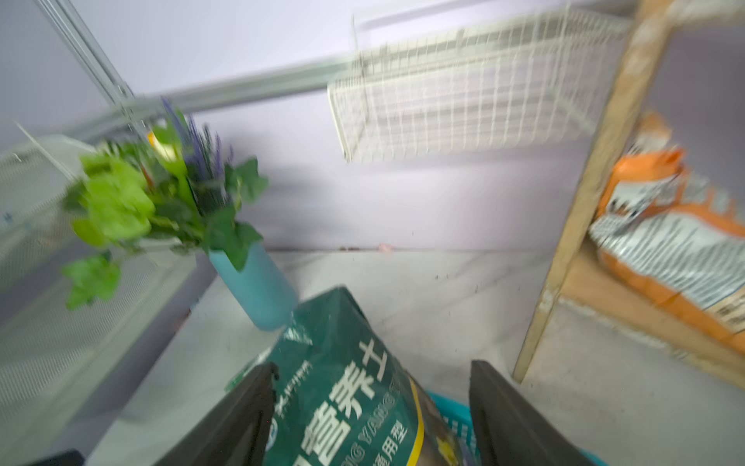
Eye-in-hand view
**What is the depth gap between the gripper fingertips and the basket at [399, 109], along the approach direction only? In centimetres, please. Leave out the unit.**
39.2

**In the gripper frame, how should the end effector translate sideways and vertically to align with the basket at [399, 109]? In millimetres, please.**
47 to the right, 60 up

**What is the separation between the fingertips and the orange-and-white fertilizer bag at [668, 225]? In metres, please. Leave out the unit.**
0.274

